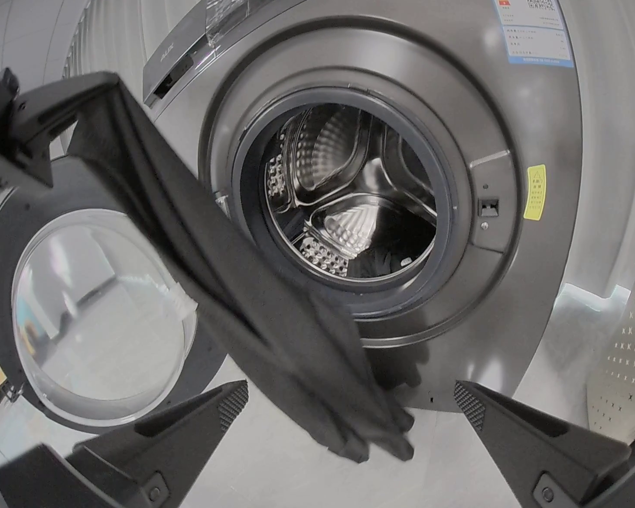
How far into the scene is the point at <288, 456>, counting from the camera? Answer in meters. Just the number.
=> 0.408
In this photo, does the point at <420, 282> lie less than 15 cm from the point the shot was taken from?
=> no
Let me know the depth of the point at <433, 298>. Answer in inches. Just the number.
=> 10.5
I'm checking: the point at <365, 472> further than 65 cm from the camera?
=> no
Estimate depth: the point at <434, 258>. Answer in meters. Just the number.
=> 0.244
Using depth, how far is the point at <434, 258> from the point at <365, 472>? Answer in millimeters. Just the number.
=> 455
